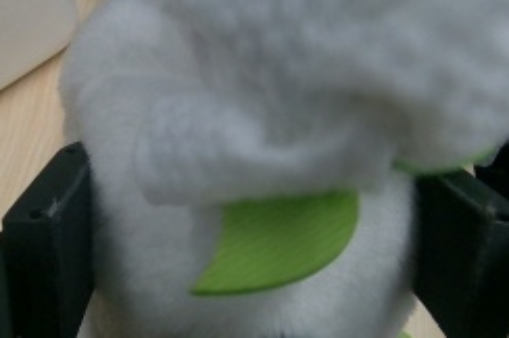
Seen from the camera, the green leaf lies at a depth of 7 cm.
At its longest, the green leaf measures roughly 2 cm.
